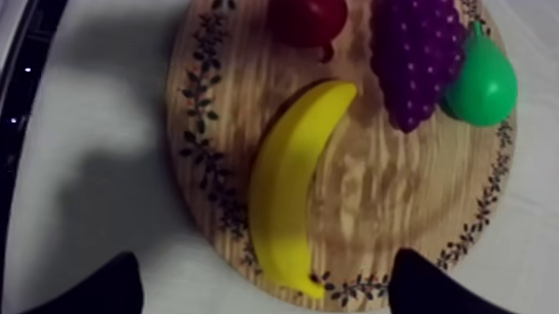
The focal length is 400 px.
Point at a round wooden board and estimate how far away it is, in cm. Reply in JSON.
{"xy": [407, 188], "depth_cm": 30.1}
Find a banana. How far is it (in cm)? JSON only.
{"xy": [293, 144], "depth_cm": 22.9}
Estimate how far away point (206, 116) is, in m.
0.236
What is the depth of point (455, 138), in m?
0.310
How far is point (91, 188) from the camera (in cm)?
23.0
